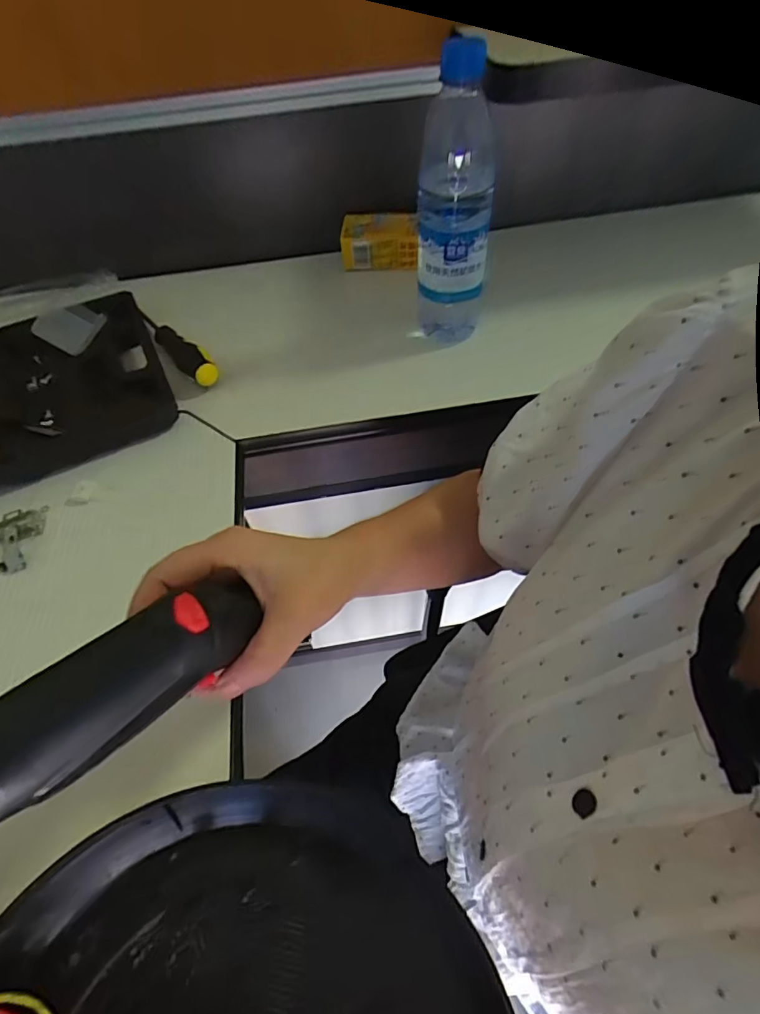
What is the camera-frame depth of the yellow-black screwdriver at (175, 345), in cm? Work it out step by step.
Edge pixels: (141, 310), (213, 386)
True span across the line of sight ≈ 10.6 cm
Span in pixels = √((213 − 141)² + (386 − 310)²) = 105 px
Focal length ≈ 490 px
Distance from the camera = focal length × true span ÷ span in pixels = 490 × 10.6 ÷ 105 = 49.5 cm
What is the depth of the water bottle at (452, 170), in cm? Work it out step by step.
Edge pixels: (456, 34), (456, 342)
True span across the line of sight ≈ 26.2 cm
Span in pixels = 342 − 34 = 308 px
Distance from the camera = focal length × true span ÷ span in pixels = 490 × 26.2 ÷ 308 = 41.7 cm
